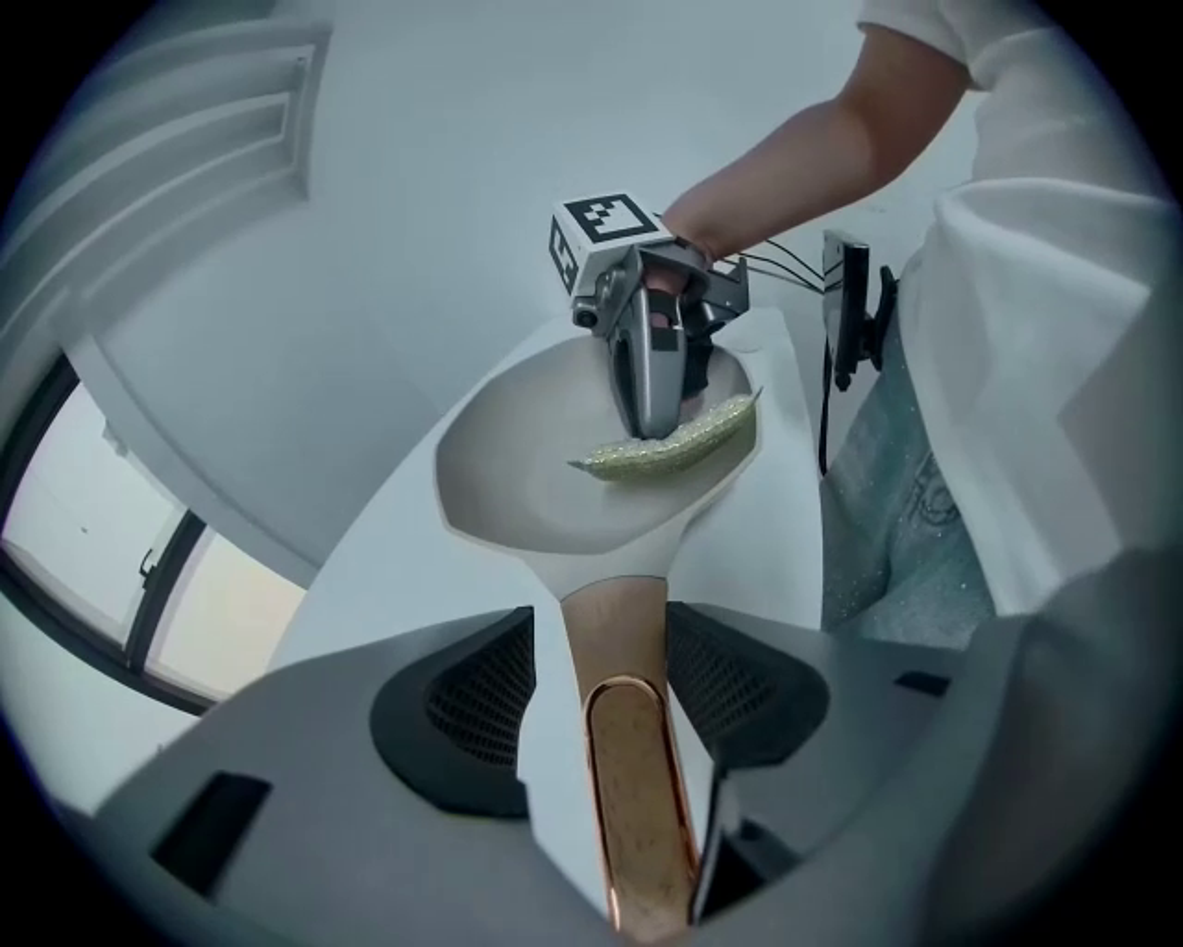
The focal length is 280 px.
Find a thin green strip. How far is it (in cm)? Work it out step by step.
Location: (670, 444)
Endpoints: (595, 475), (753, 416)
Size in the image = √((753 - 595)² + (475 - 416)²) = 169 px
True size ≈ 10.4 cm
Distance = focal length · true size / size in the image = 280 · 10.4 / 169 = 17.2 cm
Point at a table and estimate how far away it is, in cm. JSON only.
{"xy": [777, 557], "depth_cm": 20.1}
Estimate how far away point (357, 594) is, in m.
0.295
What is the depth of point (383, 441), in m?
1.102
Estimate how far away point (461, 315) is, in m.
0.821
